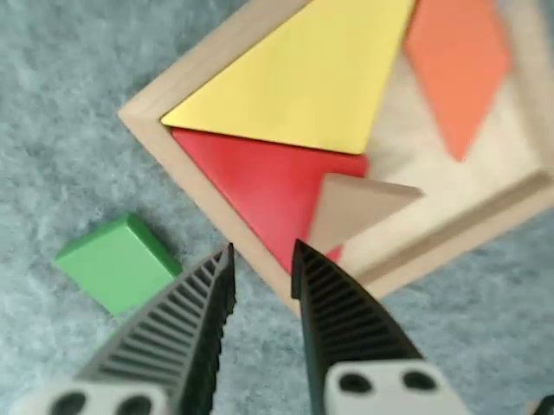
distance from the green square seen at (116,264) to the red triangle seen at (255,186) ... 6.7 cm
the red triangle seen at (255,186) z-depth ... 14.6 cm
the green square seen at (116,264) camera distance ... 16.0 cm
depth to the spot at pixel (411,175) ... 15.1 cm
